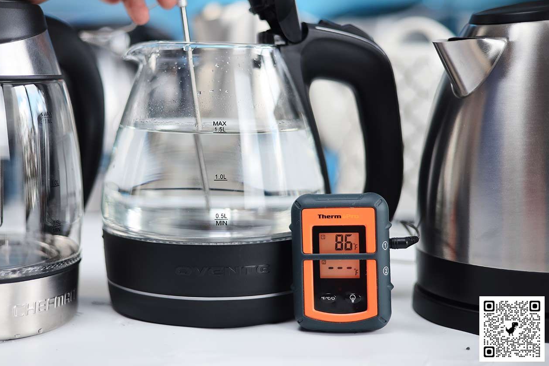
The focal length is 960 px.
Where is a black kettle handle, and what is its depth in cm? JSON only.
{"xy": [368, 93], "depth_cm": 76.2}
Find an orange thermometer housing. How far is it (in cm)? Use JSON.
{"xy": [341, 262], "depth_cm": 68.8}
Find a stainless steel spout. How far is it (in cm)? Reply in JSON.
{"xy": [469, 61], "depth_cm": 68.6}
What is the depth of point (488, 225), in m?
0.672
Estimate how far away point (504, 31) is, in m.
0.682
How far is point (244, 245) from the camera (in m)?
0.687
